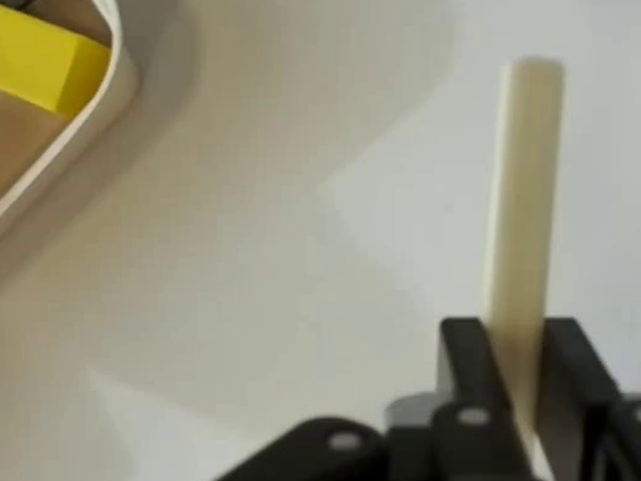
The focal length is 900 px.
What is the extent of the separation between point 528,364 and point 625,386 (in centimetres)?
13.0

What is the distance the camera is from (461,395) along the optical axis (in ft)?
0.45

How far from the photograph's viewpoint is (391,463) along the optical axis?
124 millimetres

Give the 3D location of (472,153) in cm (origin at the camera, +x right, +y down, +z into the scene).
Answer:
(5.1, -2.9, 30.4)

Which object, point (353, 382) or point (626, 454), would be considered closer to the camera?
point (626, 454)

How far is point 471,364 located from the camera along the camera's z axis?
0.481 feet

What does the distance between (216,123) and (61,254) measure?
8.6cm

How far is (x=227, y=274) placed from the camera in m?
0.34

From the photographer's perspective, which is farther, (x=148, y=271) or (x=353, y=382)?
(x=148, y=271)

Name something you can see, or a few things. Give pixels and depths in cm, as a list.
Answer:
- pale spoon [524,207]: 16.1 cm

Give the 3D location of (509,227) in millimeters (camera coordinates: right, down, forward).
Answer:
(34, -2, 161)

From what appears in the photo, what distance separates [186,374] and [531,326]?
203mm

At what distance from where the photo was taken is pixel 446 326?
0.16 meters

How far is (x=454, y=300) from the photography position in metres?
0.30

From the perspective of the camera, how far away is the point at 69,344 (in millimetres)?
364

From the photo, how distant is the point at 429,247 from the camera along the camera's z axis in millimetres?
306

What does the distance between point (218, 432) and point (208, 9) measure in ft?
0.53
